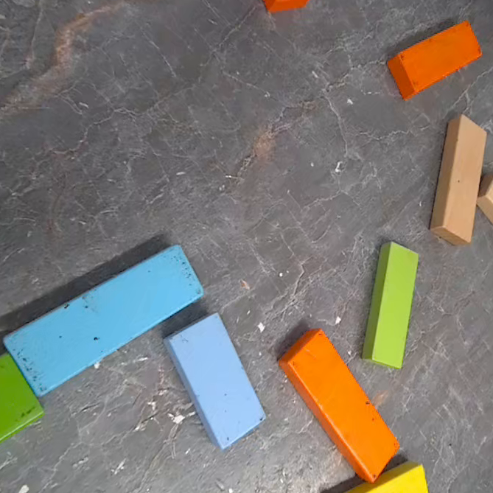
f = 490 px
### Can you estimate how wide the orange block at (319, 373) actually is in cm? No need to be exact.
3

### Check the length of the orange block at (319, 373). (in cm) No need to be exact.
9

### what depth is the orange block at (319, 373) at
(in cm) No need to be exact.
28

